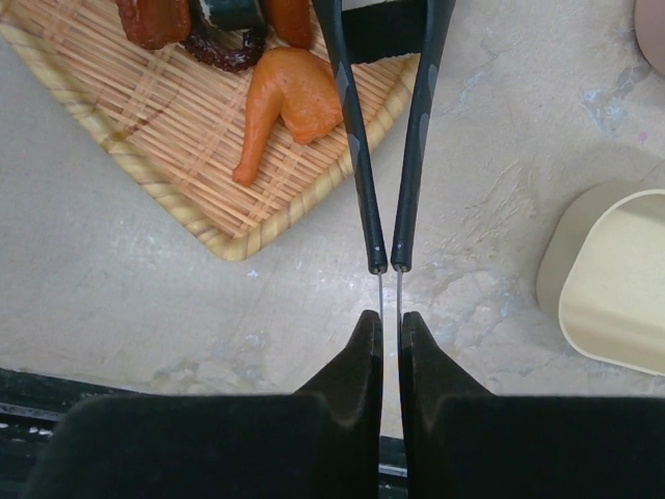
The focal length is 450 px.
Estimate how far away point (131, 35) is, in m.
0.179
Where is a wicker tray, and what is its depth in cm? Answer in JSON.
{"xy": [154, 103], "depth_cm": 21.7}
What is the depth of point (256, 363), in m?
0.286
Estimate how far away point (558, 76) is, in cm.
25.2
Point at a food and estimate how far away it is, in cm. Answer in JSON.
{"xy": [292, 90], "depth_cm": 20.8}
